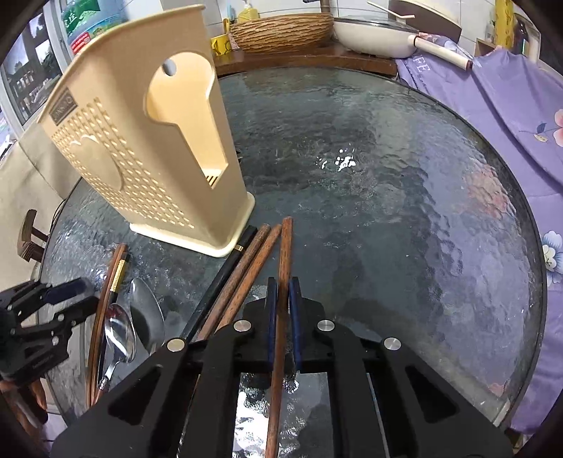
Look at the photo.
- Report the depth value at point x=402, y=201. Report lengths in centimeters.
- That's 16.6 cm.
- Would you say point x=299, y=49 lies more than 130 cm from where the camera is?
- no
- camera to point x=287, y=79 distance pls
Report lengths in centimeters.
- Estimated at 37.2 cm.
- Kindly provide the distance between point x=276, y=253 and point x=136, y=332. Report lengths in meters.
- Somewhere around 0.124 m.
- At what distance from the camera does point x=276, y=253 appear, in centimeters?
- That's 15.6 cm.
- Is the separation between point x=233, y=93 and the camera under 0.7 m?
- yes
